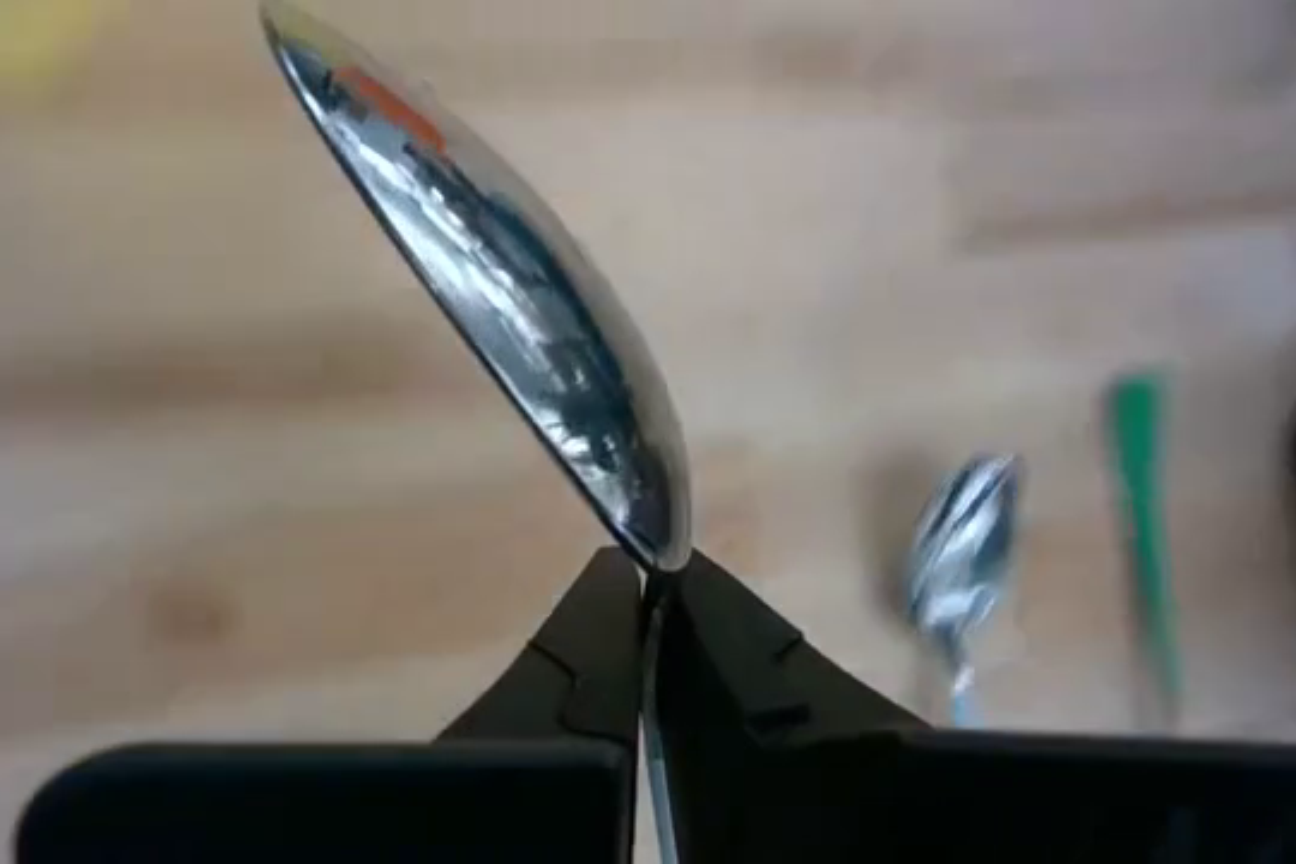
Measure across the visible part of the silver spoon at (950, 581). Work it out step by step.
Actual size ~ 2.8 cm
Edges: (908, 572), (1002, 594)
Apparent size = sqrt((1002 - 908)**2 + (594 - 572)**2) = 97 px
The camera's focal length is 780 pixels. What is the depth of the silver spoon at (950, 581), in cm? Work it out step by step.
Depth = focal length * actual size / apparent size = 780 * 2.8 / 97 = 22.5 cm
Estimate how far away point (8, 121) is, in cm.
16.3
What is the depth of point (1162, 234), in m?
0.247
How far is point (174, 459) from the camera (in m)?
0.175
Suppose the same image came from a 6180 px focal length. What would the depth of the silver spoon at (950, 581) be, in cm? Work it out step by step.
Depth = focal length * actual size / apparent size = 6180 * 2.8 / 97 = 178.4 cm
